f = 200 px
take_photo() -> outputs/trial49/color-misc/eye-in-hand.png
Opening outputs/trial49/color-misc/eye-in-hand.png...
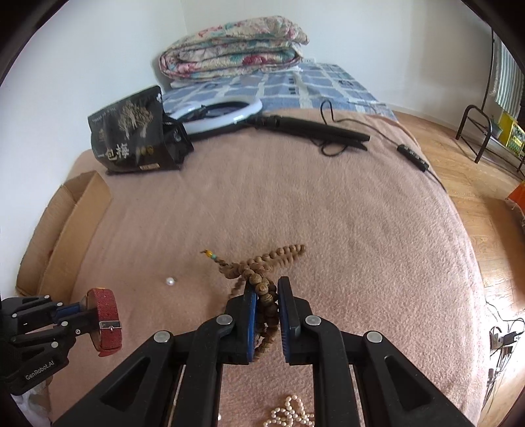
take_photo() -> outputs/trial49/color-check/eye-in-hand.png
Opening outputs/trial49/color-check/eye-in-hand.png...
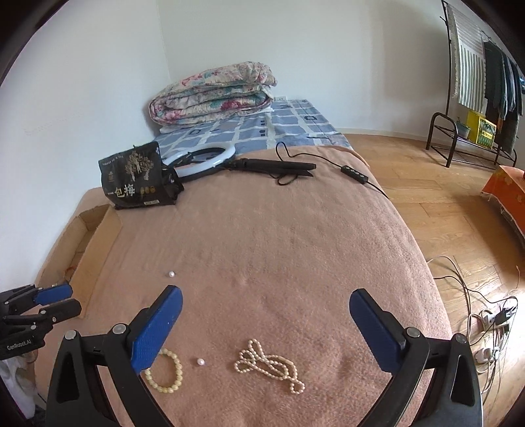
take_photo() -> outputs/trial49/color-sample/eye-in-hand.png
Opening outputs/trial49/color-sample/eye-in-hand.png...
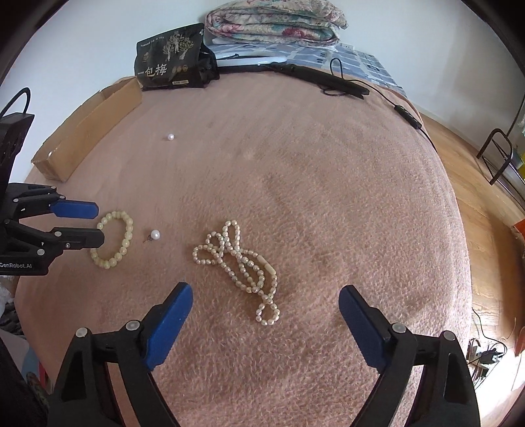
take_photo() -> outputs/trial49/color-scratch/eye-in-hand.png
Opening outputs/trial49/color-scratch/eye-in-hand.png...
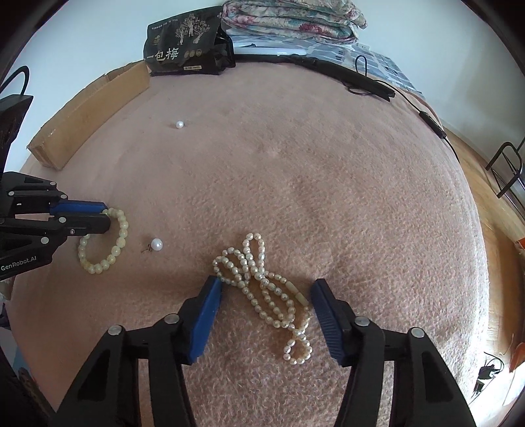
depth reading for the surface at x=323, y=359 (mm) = 93
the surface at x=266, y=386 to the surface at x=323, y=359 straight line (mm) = 35
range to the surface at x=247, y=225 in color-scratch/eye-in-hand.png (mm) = 135
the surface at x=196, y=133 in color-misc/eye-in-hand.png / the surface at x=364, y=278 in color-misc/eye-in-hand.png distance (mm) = 365
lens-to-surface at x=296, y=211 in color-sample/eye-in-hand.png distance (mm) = 166
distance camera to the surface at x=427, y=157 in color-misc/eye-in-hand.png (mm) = 803
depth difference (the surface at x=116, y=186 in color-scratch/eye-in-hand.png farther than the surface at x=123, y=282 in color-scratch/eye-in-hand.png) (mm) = 40
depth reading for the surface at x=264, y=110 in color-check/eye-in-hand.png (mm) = 1022
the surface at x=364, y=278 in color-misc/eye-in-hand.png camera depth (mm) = 175
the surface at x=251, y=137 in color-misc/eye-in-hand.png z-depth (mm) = 346
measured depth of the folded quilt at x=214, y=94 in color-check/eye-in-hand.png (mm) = 912
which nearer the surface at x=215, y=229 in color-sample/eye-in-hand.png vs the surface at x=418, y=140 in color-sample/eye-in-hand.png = surface at x=215, y=229 in color-sample/eye-in-hand.png
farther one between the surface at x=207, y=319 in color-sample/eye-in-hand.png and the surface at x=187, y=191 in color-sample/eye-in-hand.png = surface at x=187, y=191 in color-sample/eye-in-hand.png
